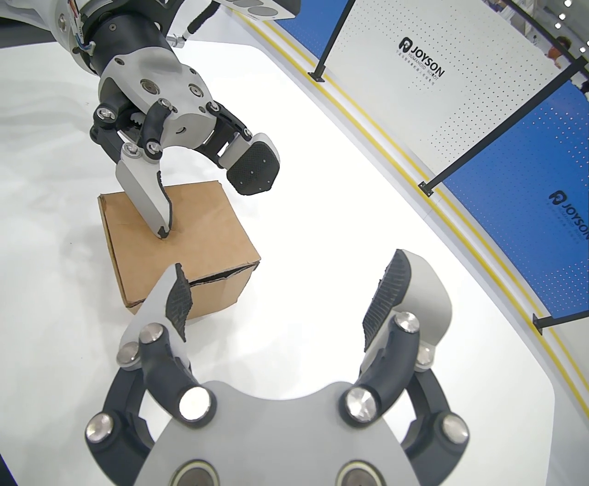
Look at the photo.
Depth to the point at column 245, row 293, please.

23.9 centimetres

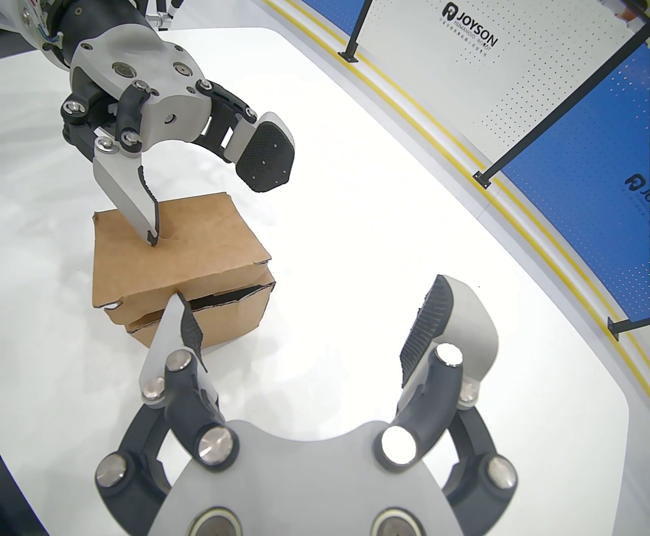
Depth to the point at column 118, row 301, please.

11.4 centimetres

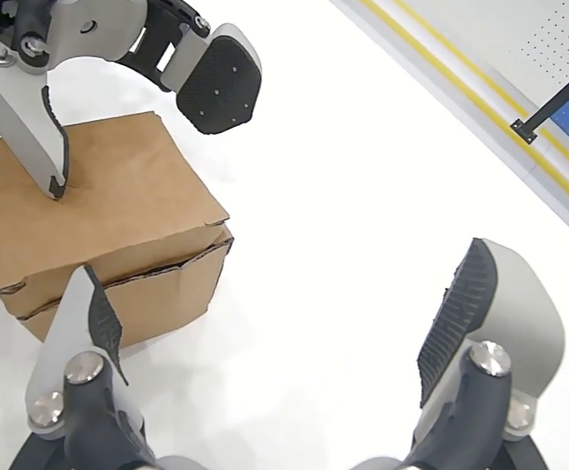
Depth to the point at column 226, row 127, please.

22.5 centimetres

